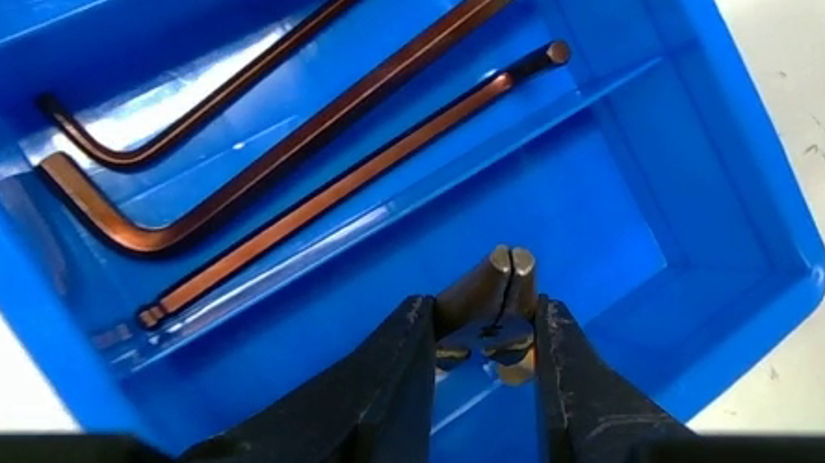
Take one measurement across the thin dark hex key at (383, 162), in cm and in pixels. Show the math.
True size: about 16.0 cm
Edge pixels: (139, 321), (565, 45)
Size in the image = sqrt((565 - 139)^2 + (321 - 45)^2) = 508 px
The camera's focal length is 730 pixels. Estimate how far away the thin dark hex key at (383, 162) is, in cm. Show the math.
Depth = focal length * true size / size in the image = 730 * 16.0 / 508 = 23.0 cm
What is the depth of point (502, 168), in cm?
27.6
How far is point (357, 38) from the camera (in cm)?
25.6
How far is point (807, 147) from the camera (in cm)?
33.7
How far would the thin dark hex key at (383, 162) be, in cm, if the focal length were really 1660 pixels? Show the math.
Depth = focal length * true size / size in the image = 1660 * 16.0 / 508 = 52.3 cm
